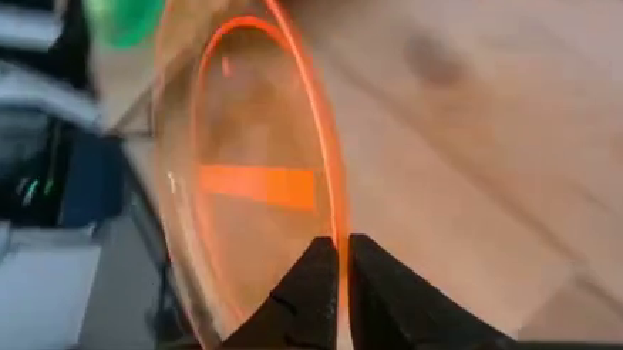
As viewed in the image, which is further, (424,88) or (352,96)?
(352,96)

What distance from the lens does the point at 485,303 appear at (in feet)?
0.636

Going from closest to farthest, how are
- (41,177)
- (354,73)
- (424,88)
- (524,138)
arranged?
(524,138) < (424,88) < (354,73) < (41,177)

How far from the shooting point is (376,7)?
23.4cm

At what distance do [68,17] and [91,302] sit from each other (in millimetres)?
2906

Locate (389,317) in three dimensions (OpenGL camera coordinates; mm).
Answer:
(12, -21, -70)

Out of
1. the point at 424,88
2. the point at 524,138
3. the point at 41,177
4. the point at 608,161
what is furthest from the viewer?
the point at 41,177

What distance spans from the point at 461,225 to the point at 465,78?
63 millimetres

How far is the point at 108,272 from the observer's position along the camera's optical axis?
109.27 inches

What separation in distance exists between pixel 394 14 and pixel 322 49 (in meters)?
0.050

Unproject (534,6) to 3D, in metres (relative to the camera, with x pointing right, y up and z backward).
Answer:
(0.085, 0.065, -0.179)

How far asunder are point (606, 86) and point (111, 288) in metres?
2.979

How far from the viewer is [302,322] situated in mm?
65

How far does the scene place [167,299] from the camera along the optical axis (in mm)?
377

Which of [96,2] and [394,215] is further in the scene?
[96,2]

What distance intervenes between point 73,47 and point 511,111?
540 millimetres

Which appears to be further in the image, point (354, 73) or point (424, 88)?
point (354, 73)

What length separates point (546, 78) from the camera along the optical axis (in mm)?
176

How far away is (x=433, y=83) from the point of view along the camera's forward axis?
0.211 metres

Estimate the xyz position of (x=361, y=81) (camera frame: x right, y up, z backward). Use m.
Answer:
(0.026, 0.048, -0.241)

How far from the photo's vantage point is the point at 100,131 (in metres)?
0.533

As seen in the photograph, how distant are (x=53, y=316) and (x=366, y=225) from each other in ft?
11.150

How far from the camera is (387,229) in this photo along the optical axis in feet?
0.757
